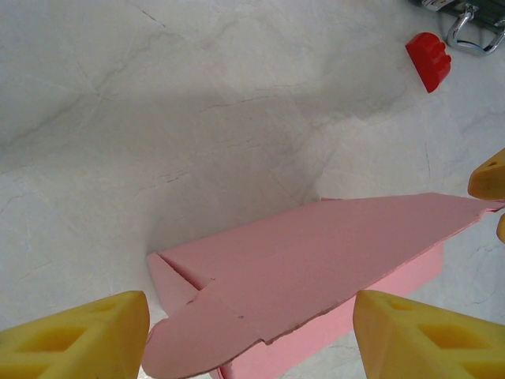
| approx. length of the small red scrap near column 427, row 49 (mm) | 60 |
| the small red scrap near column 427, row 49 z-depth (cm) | 34.2 |
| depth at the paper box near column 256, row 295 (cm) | 11.1 |
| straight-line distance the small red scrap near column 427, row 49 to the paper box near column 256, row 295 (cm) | 36.1 |
